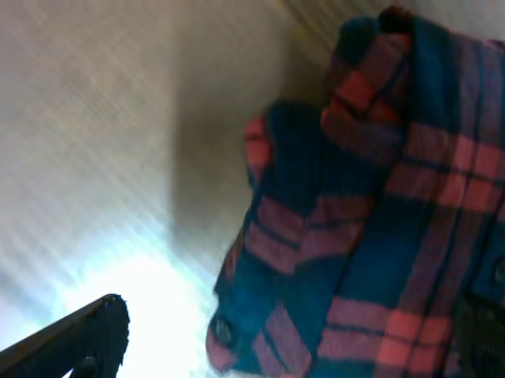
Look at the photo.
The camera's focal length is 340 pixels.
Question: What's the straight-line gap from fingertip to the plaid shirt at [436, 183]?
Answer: 7 cm.

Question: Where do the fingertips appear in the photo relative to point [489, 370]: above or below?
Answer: Above.

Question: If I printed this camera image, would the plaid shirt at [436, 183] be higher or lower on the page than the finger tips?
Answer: Higher.

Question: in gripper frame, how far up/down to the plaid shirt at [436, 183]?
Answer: 2 cm up.

